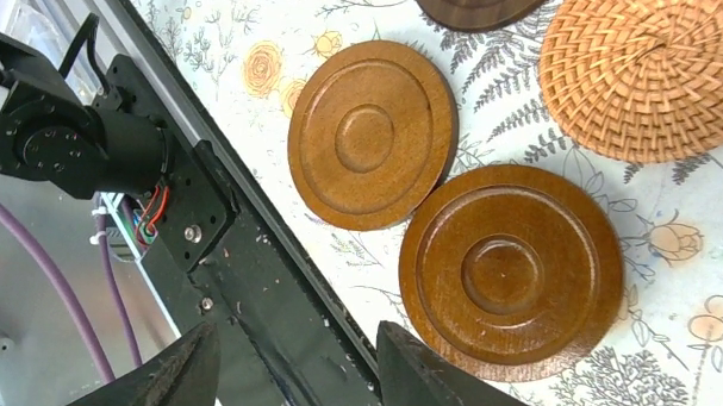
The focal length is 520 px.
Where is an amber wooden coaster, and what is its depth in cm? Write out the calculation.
Position in the image: (374, 116)
Opposite edges: (310, 207), (429, 63)
Size in the image = sqrt((429 - 310)^2 + (207 - 63)^2) = 187 px
Actual size: about 10.7 cm
Distance from the camera = focal length * actual size / size in the image = 520 * 10.7 / 187 = 29.8 cm
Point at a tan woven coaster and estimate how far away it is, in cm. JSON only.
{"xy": [672, 50], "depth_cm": 21.5}
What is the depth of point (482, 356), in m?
0.27
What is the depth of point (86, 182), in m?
0.35
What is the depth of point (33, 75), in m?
0.30
